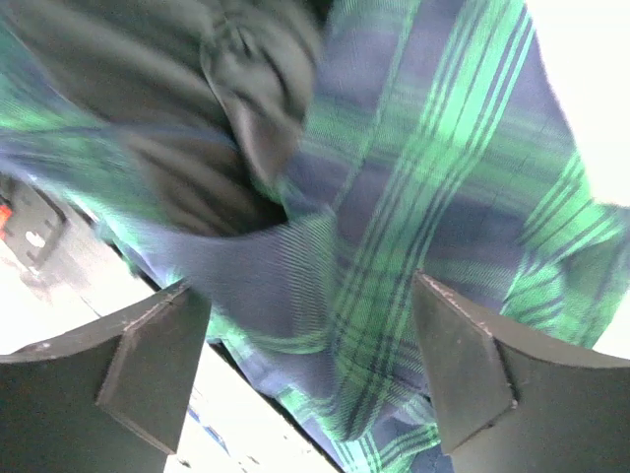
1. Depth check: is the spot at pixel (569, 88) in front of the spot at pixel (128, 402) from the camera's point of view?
nope
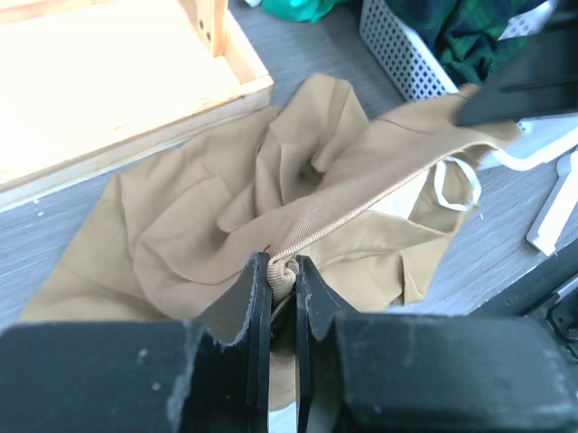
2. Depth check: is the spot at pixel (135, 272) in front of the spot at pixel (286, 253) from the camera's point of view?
nope
